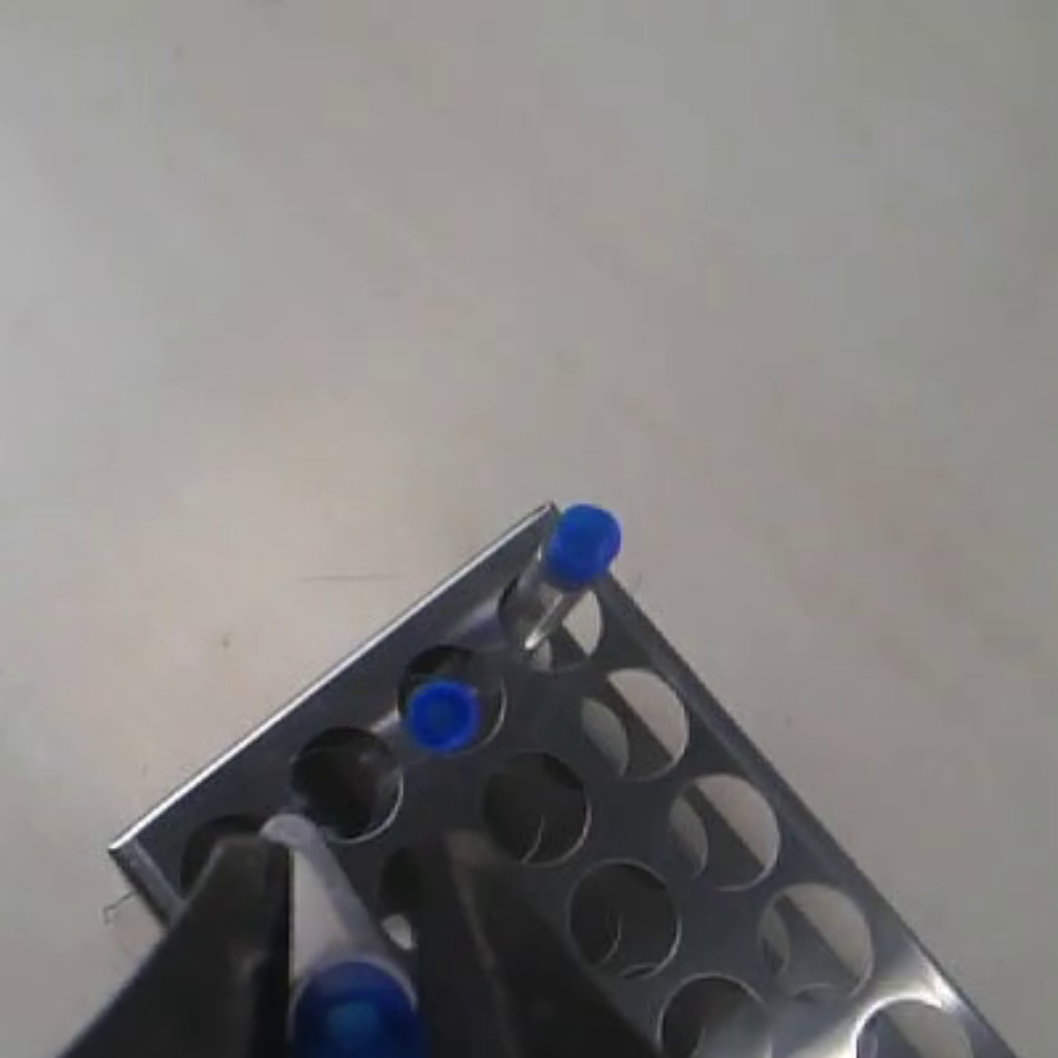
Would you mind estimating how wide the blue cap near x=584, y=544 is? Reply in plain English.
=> The width of the blue cap near x=584, y=544 is 1.1 cm.
